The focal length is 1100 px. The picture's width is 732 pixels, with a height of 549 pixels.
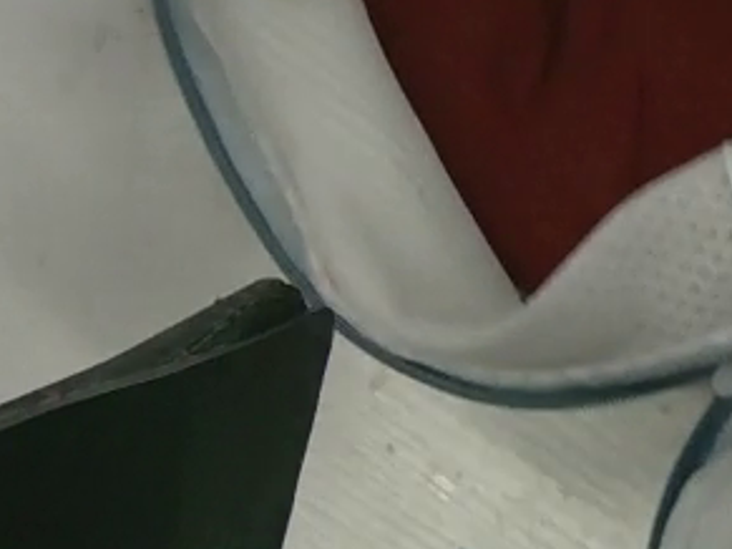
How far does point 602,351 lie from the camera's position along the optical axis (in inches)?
7.88

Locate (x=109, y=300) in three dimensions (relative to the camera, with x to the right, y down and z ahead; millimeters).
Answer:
(-74, 7, 357)

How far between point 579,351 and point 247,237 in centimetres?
15.8

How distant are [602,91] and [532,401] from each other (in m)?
0.083

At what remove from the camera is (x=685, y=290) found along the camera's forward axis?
19.0 centimetres

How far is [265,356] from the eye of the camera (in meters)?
0.134

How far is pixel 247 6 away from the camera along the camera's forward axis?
232 millimetres

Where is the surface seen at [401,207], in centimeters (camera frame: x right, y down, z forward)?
(0.8, -1.3, 22.3)

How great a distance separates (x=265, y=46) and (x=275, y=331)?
0.361 ft

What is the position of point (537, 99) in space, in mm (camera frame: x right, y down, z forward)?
(40, -41, 254)

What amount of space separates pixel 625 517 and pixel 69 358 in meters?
0.176

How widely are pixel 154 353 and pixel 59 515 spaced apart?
1.28 inches

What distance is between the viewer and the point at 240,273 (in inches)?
13.30

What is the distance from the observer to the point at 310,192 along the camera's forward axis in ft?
0.733

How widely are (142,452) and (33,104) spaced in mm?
301

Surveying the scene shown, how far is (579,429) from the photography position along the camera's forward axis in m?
0.283

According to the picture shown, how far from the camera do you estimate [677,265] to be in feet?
0.622

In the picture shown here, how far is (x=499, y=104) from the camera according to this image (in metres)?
0.250
